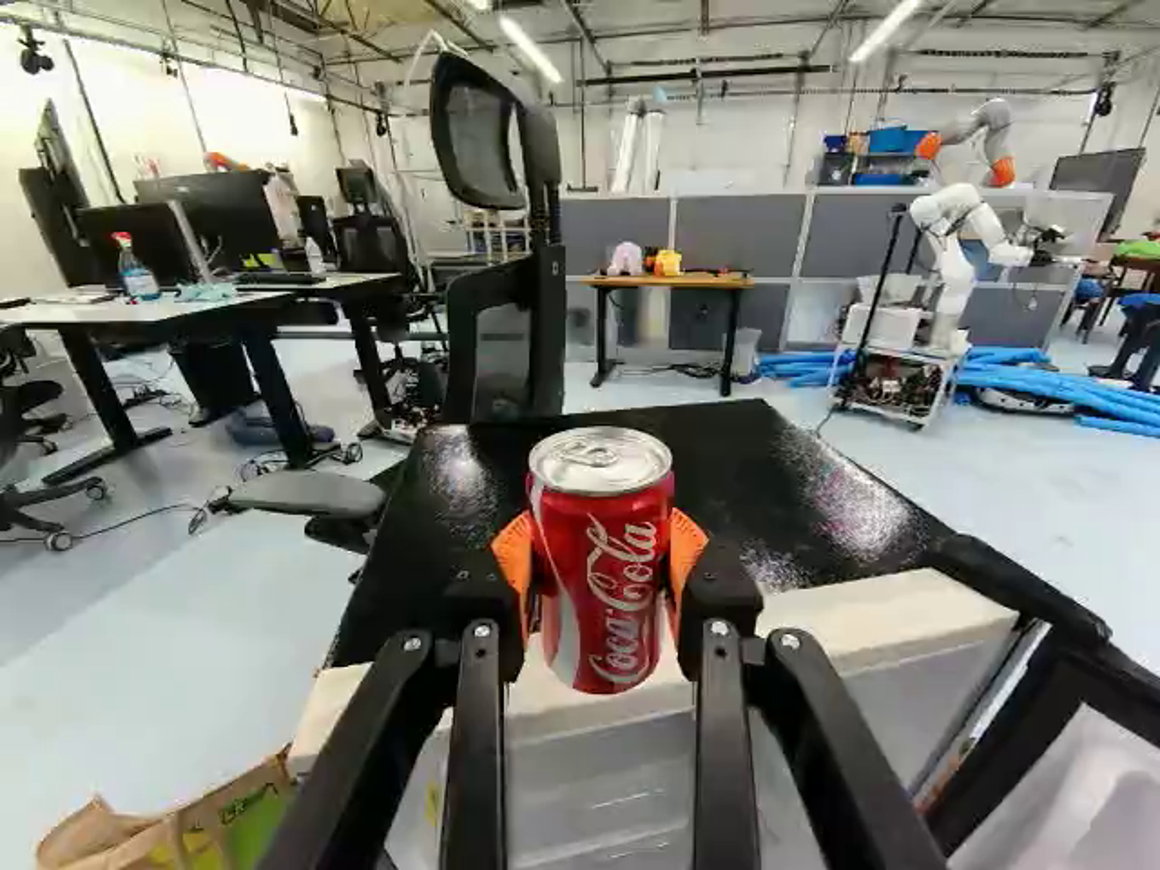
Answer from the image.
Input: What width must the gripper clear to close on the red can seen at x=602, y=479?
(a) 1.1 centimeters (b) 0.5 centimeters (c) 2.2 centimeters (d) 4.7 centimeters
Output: (d) 4.7 centimeters
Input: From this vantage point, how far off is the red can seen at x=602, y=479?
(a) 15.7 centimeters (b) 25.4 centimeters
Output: (a) 15.7 centimeters
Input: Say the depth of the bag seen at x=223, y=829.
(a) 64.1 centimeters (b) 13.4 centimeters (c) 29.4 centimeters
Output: (a) 64.1 centimeters
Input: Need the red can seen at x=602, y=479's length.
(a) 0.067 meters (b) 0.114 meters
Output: (b) 0.114 meters
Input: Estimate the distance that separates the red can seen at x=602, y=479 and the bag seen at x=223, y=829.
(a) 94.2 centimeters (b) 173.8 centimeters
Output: (a) 94.2 centimeters
